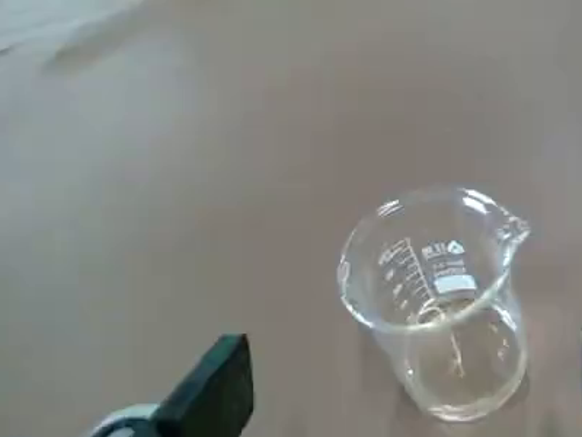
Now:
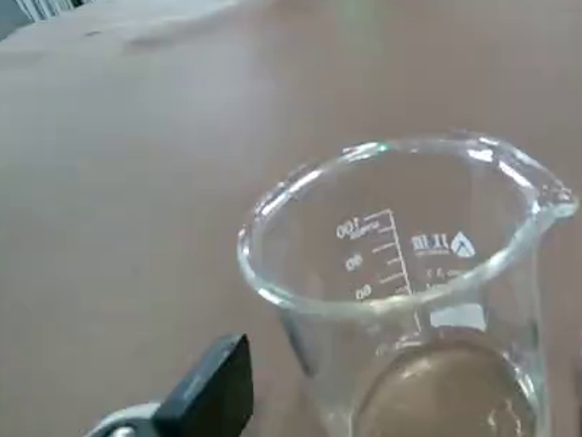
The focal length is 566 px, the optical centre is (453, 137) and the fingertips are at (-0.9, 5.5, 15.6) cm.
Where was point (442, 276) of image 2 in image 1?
[443, 266]
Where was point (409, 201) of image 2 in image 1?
[418, 229]
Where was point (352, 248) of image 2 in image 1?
[388, 267]
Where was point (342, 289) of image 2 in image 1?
[386, 292]
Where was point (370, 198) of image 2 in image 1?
[396, 235]
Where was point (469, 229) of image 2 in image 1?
[459, 239]
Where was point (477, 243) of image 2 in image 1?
[465, 246]
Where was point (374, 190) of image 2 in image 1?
[399, 230]
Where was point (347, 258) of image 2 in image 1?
[386, 274]
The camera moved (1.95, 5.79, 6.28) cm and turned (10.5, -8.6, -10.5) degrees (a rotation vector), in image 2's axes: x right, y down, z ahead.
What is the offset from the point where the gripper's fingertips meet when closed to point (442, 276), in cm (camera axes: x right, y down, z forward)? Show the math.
Same point in image 1: (443, 266)
Lens distortion: small
Corrected for the turn = (443, 266) rotated by (-10.5, 8.6, 10.5) degrees = (495, 386)
Parallax in y = 386 − 276 = 110 px
Pixels from centre = 386 − 137 = 249 px
Depth = (focal length × move down − pixels from centre × move ahead) / parallax = (566 × 5.79 − 249 × 6.28) / 110 = (3277.14 − 1563.72) / 110 = 1713.42 / 110 = 15.6 cm
Right of the camera = (x − centre x) × depth / focal length = (442 − 453) × 15.6 / 566 = -0.3 cm
Down from the camera = (y − centre y) × depth / focal length = (276 − 137) × 15.6 / 566 = 3.8 cm
From the fingertips = (right, down, depth) − fingertips = (-0.3, 3.8, 15.6) − (-0.9, 5.5, 15.6) = (0.6, -1.7, 0.0) cm
Is that point where the fingertips would close? maybe
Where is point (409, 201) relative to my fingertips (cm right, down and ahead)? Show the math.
Same point in image 1: (418, 229)
Lens distortion: small
Corrected for the turn = (418, 229) rotated by (-10.5, 8.6, 10.5) degrees = (476, 339)
Parallax in y = 339 − 201 = 138 px
Pixels from centre = 339 − 137 = 202 px
Depth = (focal length × move down − pixels from centre × move ahead) / parallax = (566 × 5.79 − 202 × 6.28) / 138 = (3277.14 − 1268.56) / 138 = 2008.58 / 138 = 14.6 cm
Right of the camera = (x − centre x) × depth / focal length = (409 − 453) × 14.6 / 566 = -1.1 cm
Down from the camera = (y − centre y) × depth / focal length = (201 − 137) × 14.6 / 566 = 1.7 cm
From the fingertips = (right, down, depth) − fingertips = (-1.1, 1.7, 14.6) − (-0.9, 5.5, 15.6) = (-0.2, -3.8, -1.0) cm
Is that point where the fingertips would close? no
